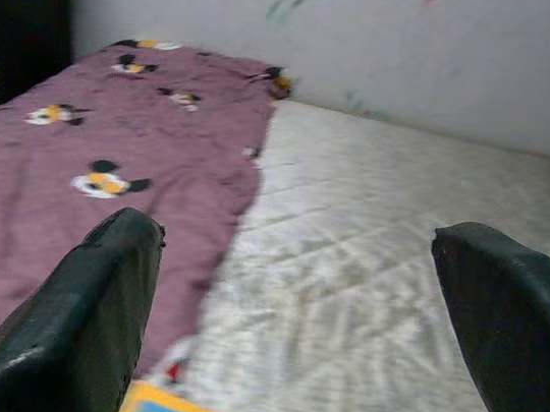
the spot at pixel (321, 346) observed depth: 547 millimetres
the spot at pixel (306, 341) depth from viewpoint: 549 millimetres
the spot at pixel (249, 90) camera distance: 1288 millimetres
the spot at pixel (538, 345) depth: 66 millimetres
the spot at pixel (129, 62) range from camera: 1238 millimetres
